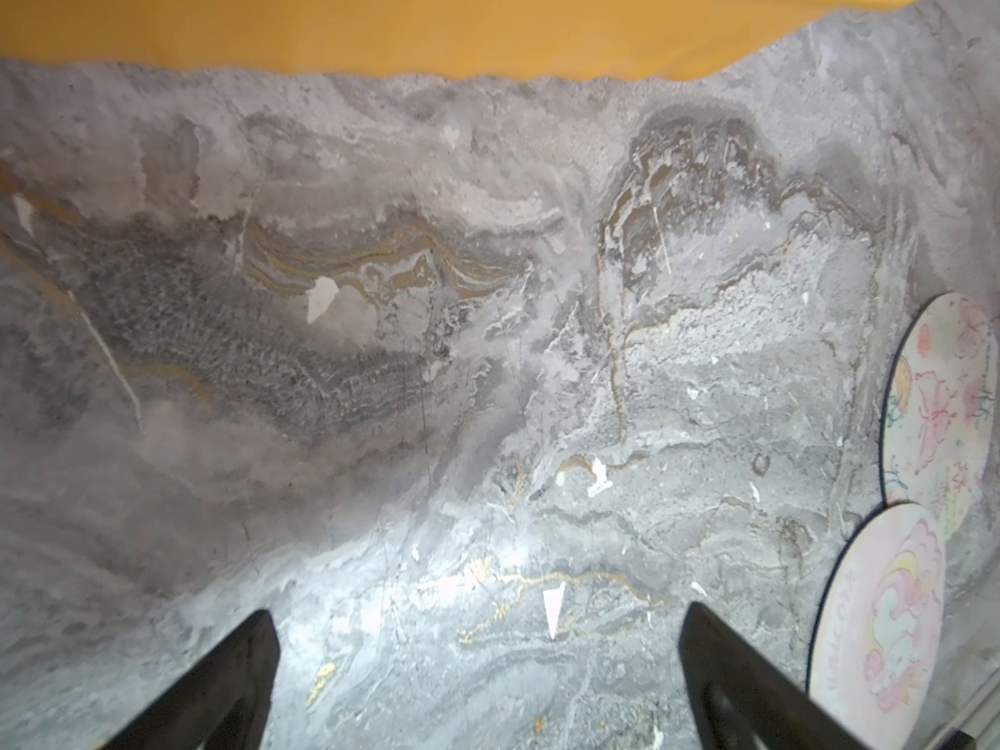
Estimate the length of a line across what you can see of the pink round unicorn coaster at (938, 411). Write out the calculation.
Real size ≈ 13.8 cm
Opposite edges: (926, 506), (955, 293)
Size in pixels = √((955 − 926)² + (506 − 293)²) = 215 px
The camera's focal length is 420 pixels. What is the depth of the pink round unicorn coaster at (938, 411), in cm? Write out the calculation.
Depth = focal length × real size ÷ size in pixels = 420 × 13.8 ÷ 215 = 27.0 cm
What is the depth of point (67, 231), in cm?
9.3
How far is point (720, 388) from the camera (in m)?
0.190
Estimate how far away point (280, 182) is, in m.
0.110
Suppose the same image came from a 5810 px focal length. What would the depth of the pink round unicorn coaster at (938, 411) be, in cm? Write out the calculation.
Depth = focal length × real size ÷ size in pixels = 5810 × 13.8 ÷ 215 = 372.9 cm
